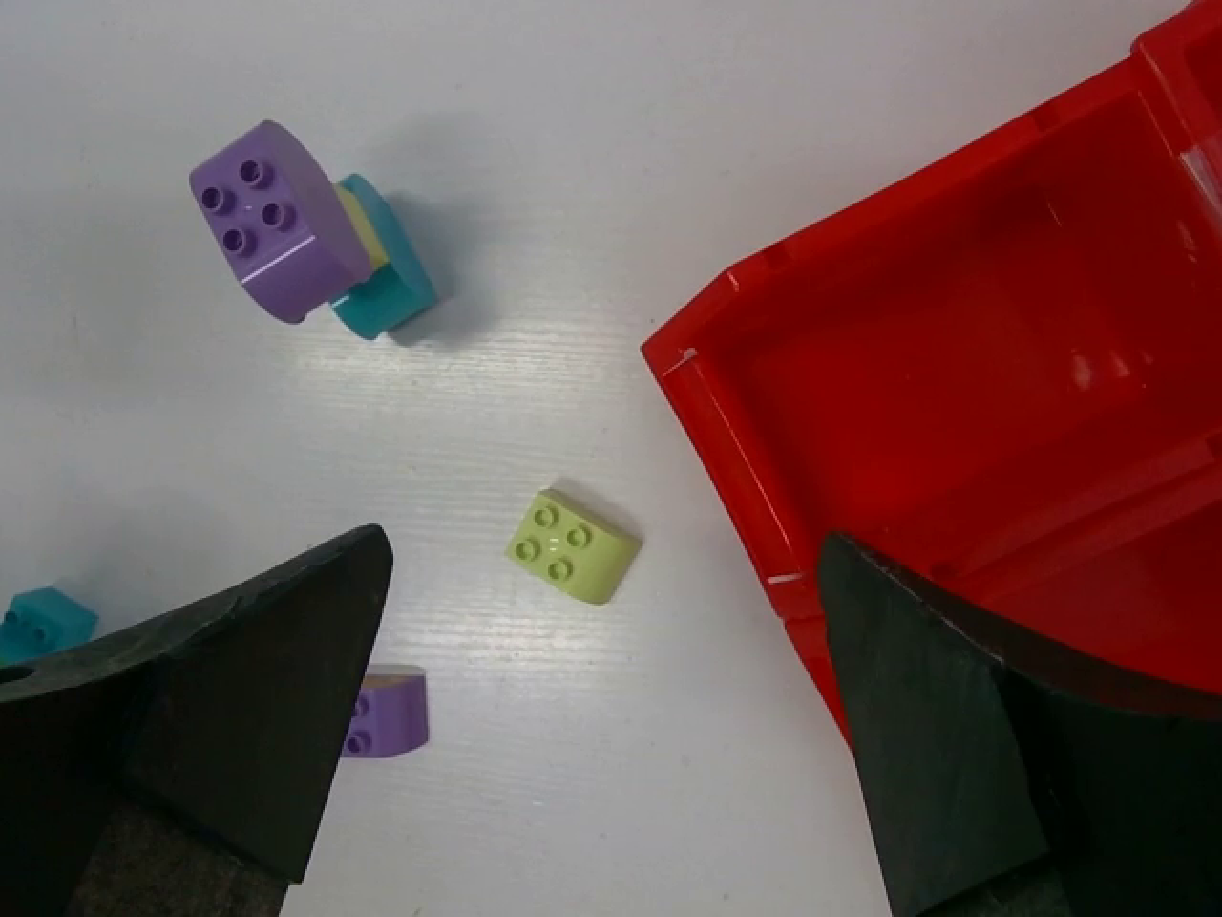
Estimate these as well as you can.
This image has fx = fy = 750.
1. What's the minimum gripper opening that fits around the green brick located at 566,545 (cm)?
Approx. 4.7 centimetres
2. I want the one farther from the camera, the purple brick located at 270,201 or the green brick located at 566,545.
The green brick
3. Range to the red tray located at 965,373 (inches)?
Approx. 11.8 inches
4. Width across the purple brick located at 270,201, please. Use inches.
Approx. 1.7 inches
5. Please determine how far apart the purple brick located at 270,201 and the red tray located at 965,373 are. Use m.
Approx. 0.262 metres
